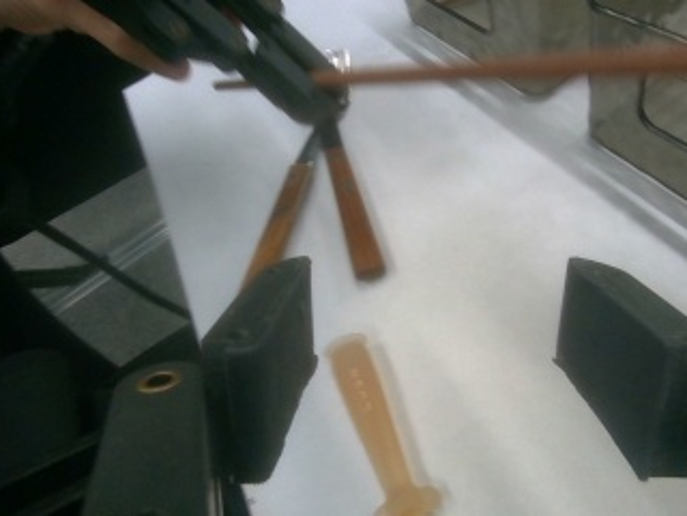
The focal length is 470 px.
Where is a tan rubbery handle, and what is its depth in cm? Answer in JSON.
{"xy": [353, 360], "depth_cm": 20.9}
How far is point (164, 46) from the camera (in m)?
0.178
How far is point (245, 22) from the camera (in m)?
0.207
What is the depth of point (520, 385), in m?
0.195
